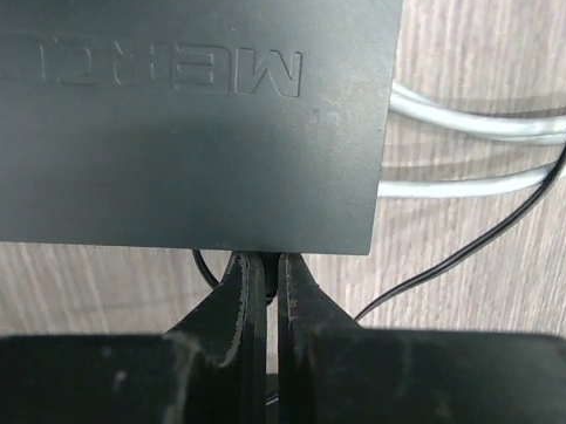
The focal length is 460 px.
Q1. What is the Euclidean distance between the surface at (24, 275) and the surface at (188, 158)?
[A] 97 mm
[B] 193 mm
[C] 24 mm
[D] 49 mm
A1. [A] 97 mm

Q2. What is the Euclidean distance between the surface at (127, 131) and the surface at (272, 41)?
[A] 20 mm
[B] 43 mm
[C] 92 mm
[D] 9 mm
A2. [B] 43 mm

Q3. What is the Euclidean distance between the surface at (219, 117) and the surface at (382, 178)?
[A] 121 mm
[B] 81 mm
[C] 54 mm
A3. [B] 81 mm

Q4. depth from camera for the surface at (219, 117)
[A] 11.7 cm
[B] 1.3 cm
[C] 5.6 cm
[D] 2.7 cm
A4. [A] 11.7 cm

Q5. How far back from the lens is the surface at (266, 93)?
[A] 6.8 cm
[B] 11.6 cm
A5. [B] 11.6 cm

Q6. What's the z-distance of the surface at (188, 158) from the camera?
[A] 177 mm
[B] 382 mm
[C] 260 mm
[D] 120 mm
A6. [D] 120 mm

